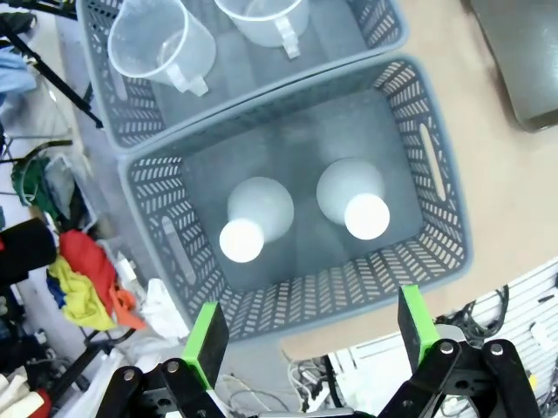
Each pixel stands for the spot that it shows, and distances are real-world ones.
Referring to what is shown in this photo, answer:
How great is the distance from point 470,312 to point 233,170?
0.520m

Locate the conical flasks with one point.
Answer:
(254, 221)

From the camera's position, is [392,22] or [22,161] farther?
[22,161]

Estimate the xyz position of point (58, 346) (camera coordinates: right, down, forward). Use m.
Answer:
(-1.544, 0.911, 1.665)

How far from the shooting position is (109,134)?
277 mm

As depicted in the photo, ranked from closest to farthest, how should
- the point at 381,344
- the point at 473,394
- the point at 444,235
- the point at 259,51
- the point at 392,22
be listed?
the point at 473,394 < the point at 392,22 < the point at 444,235 < the point at 259,51 < the point at 381,344

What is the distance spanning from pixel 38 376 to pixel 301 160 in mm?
2333

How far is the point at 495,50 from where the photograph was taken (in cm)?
32.7

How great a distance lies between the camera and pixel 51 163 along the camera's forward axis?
1240 millimetres

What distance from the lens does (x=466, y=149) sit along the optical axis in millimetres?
370

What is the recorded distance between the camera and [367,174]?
336 millimetres

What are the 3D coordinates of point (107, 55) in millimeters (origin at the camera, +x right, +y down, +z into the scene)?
(-196, -179, 287)

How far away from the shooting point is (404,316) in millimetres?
123

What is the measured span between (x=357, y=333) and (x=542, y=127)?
16.06 inches

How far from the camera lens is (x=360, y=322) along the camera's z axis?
44.0 centimetres

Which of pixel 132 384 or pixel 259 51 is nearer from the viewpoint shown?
pixel 132 384

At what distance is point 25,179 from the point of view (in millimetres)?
1191

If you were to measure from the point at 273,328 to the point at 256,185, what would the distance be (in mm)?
164
